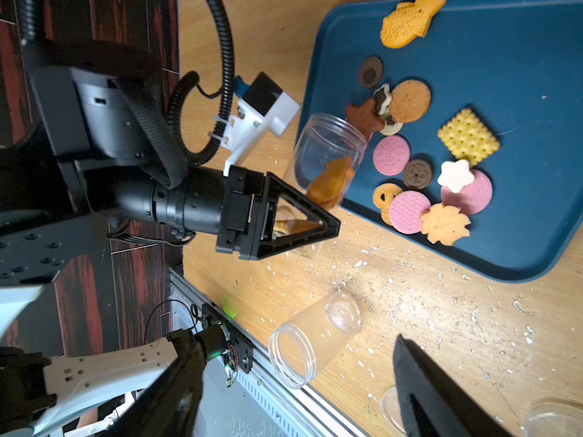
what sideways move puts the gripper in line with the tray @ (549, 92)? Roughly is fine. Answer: 20 centimetres right.
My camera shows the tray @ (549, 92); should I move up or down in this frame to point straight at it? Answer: Up.
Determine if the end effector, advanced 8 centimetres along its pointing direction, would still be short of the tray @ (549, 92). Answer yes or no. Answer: Yes.
